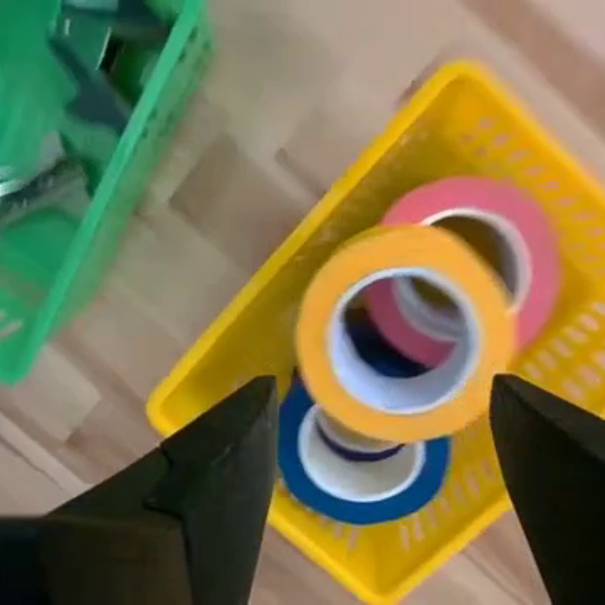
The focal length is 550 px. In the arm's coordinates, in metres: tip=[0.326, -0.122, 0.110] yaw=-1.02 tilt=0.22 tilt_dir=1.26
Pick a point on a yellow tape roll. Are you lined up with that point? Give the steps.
Yellow tape roll: pixel (407, 328)
Spot straight below the gripper: (403, 321)
Error right in the image ~ 0.001 m
Error up in the image ~ -0.002 m
Image right, in the arm's axes = (cos(yaw), sin(yaw)) = (cos(-1.02), sin(-1.02)) = (0.523, -0.852)
Image up, in the arm's axes = (-sin(yaw), cos(yaw)) = (0.852, 0.523)
Move = error right * image right + error up * image up = 0.001 * (0.523, -0.852) + (-0.002) * (0.852, 0.523) = (-0.001, -0.002) m
Goal = tip + move = (0.326, -0.122) + (-0.001, -0.002) = (0.325, -0.124) m
Distance to move = sqrt((-0.001)**2 + (-0.002)**2) = 0.002 m
Lined up (within 0.02 m)? 0.002 < 0.02, so yes
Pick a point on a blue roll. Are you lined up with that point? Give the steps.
Blue roll: pixel (357, 471)
Spot straight below the gripper: (403, 321)
Error right in the image ~ -0.016 m
Error up in the image ~ -0.060 m
Image right, in the arm's axes = (cos(yaw), sin(yaw)) = (cos(-1.02), sin(-1.02)) = (0.523, -0.852)
Image up, in the arm's axes = (-sin(yaw), cos(yaw)) = (0.852, 0.523)
Move = error right * image right + error up * image up = -0.016 * (0.523, -0.852) + (-0.060) * (0.852, 0.523) = (-0.059, -0.018) m
Goal = tip + move = (0.326, -0.122) + (-0.059, -0.018) = (0.267, -0.140) m
Distance to move = sqrt((-0.059)**2 + (-0.018)**2) = 0.062 m
Lined up (within 0.02 m)? 0.062 >= 0.02, so no
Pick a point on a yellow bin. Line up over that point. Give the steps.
Yellow bin: pixel (600, 338)
Spot straight below the gripper: (403, 321)
Error right in the image ~ 0.069 m
Error up in the image ~ -0.010 m
Image right, in the arm's axes = (cos(yaw), sin(yaw)) = (cos(-1.02), sin(-1.02)) = (0.523, -0.852)
Image up, in the arm's axes = (-sin(yaw), cos(yaw)) = (0.852, 0.523)
Move = error right * image right + error up * image up = 0.069 * (0.523, -0.852) + (-0.010) * (0.852, 0.523) = (0.028, -0.064) m
Goal = tip + move = (0.326, -0.122) + (0.028, -0.064) = (0.354, -0.186) m
Distance to move = sqrt(0.028**2 + (-0.064)**2) = 0.070 m
Lined up to begin with (within 0.02 m)? 0.070 >= 0.02, so no
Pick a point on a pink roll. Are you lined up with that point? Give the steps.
Pink roll: pixel (525, 237)
Spot straight below the gripper: (403, 321)
Error right in the image ~ 0.036 m
Error up in the image ~ 0.027 m
Image right, in the arm's axes = (cos(yaw), sin(yaw)) = (cos(-1.02), sin(-1.02)) = (0.523, -0.852)
Image up, in the arm's axes = (-sin(yaw), cos(yaw)) = (0.852, 0.523)
Move = error right * image right + error up * image up = 0.036 * (0.523, -0.852) + 0.027 * (0.852, 0.523) = (0.042, -0.017) m
Goal = tip + move = (0.326, -0.122) + (0.042, -0.017) = (0.368, -0.139) m
Distance to move = sqrt(0.042**2 + (-0.017)**2) = 0.045 m
Lined up (within 0.02 m)? 0.045 >= 0.02, so no
